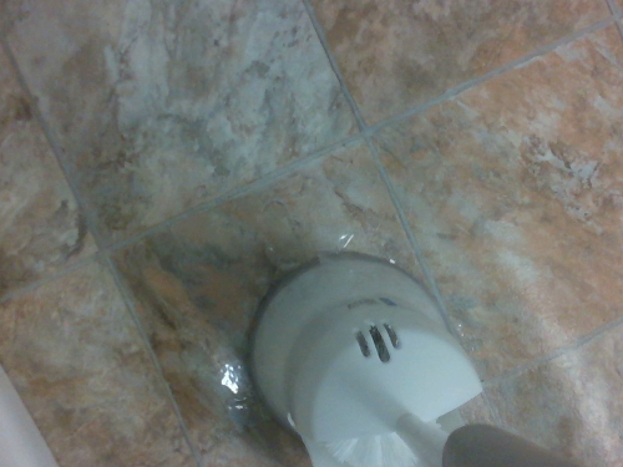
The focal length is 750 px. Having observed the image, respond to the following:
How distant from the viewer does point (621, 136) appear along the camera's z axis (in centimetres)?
54.2

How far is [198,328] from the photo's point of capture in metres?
0.523

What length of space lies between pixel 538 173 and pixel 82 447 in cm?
36.8

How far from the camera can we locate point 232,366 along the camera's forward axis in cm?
52.6

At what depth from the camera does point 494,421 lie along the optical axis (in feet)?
1.780

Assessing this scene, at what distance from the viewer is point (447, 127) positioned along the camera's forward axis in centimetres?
53.1

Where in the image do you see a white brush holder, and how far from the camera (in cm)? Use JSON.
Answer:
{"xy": [355, 356], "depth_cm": 36.7}

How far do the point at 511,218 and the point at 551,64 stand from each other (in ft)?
0.371

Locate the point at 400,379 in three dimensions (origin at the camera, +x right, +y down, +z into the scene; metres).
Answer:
(0.042, 0.068, 0.356)

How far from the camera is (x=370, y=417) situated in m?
0.351

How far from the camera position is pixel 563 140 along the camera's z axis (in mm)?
539

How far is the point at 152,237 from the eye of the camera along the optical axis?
0.518 m

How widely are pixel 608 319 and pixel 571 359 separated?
0.039 meters

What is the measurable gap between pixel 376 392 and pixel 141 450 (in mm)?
236

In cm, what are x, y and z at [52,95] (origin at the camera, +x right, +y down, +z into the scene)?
(-17.4, -9.3, 50.8)
